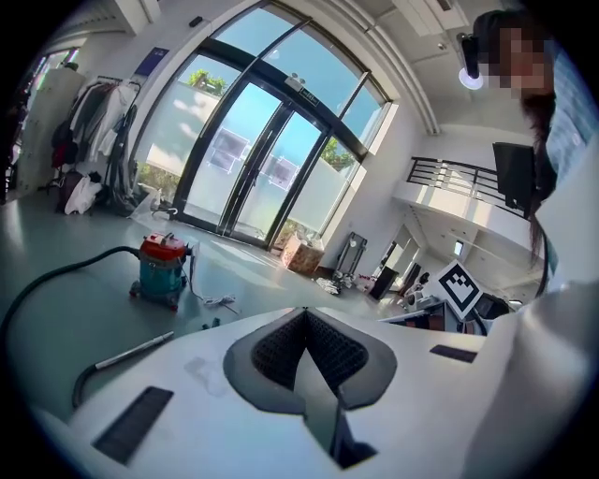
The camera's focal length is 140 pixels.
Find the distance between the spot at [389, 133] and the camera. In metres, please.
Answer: 2.29
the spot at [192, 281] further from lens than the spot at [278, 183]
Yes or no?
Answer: No
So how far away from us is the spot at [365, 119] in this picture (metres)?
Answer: 2.30
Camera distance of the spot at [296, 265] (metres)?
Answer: 2.36
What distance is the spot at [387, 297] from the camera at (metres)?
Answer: 4.24
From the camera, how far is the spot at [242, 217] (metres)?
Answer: 2.16
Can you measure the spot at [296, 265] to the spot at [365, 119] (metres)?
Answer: 3.28
